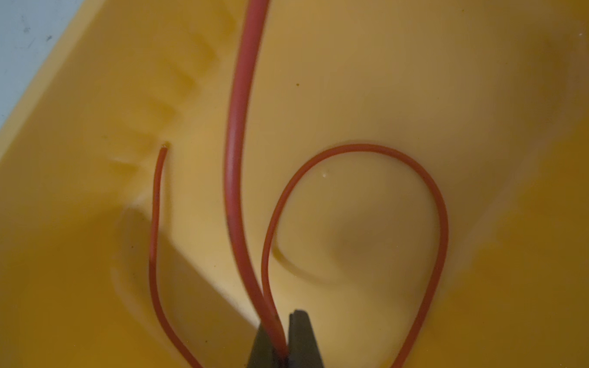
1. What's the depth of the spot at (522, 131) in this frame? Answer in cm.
13.4 centimeters
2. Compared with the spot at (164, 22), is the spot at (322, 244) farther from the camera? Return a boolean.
True
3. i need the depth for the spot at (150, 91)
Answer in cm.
11.2 centimeters
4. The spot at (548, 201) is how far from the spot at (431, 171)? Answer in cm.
4.4 centimeters
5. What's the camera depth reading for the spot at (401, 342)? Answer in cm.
13.9 centimeters
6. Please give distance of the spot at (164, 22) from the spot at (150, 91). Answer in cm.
2.7 centimeters
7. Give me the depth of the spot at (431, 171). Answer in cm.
13.6 centimeters
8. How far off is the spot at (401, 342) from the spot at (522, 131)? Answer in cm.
10.1 centimeters
